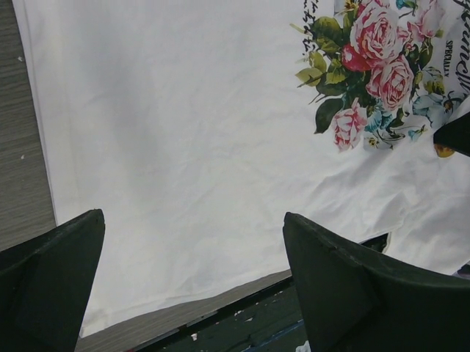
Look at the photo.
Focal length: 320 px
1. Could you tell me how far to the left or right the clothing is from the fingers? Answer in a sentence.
I'd say 0.5 centimeters right.
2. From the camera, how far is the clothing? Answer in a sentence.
The depth is 29.5 centimeters.
